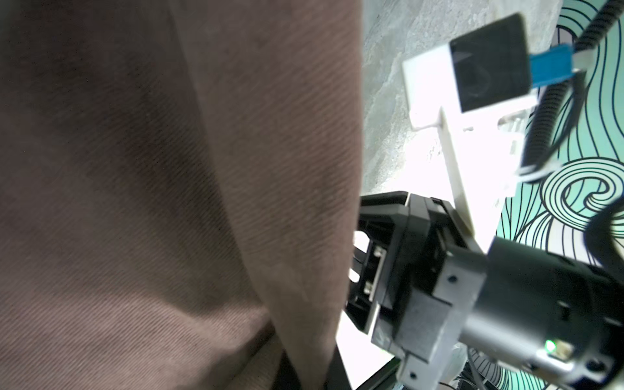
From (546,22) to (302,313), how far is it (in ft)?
1.44

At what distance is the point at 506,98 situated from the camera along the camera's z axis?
9.2 centimetres

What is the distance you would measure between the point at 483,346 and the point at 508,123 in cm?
9.8

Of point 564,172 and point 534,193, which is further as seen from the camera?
point 534,193

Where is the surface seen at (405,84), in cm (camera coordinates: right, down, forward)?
(4.3, -4.7, 10.2)

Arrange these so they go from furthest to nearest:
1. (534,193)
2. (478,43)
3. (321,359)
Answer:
1. (534,193)
2. (478,43)
3. (321,359)

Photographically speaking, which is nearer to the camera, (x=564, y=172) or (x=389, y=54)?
(x=389, y=54)

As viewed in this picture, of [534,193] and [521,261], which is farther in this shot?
[534,193]

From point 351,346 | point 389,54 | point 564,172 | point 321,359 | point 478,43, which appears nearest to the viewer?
point 321,359

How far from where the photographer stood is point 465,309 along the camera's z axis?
0.08 metres

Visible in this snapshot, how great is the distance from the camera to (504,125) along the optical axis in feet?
0.34

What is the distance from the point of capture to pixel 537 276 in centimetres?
9.8

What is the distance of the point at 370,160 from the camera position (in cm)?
20.0

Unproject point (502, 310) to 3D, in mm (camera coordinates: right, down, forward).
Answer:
(83, 47, 96)

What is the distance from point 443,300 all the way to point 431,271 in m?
0.01

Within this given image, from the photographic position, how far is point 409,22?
17.9 cm

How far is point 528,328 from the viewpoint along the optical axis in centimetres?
9.3

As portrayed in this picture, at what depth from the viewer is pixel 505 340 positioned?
0.316 ft

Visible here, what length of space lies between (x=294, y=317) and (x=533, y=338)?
0.337 feet

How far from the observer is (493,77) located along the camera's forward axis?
9.2cm

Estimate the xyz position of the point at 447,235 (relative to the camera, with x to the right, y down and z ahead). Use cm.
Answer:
(6.1, 1.7, 10.0)

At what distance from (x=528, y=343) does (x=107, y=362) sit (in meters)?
0.17

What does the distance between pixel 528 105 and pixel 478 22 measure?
0.638 ft
